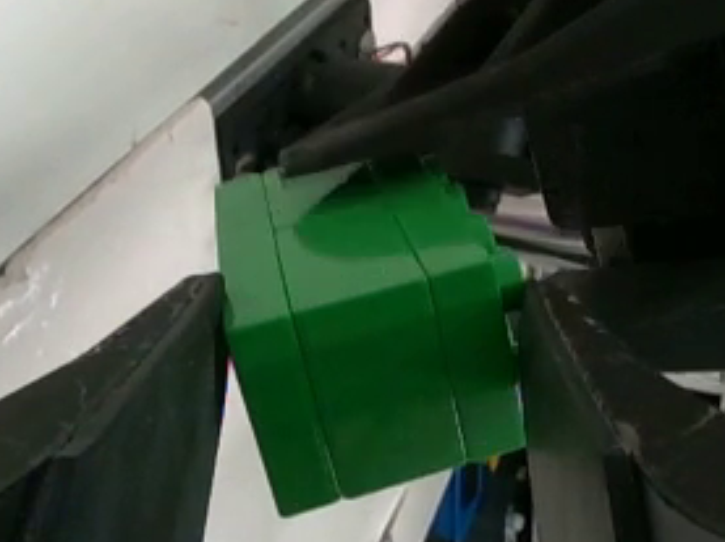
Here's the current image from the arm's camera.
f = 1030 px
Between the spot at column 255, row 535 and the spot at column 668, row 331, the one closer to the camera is the spot at column 668, row 331.
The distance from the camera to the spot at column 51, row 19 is 367 millimetres.
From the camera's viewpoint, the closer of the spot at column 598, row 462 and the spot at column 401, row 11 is the spot at column 598, row 462.
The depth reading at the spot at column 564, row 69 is 170 millimetres.
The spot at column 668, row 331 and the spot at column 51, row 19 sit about 269 millimetres from each other.
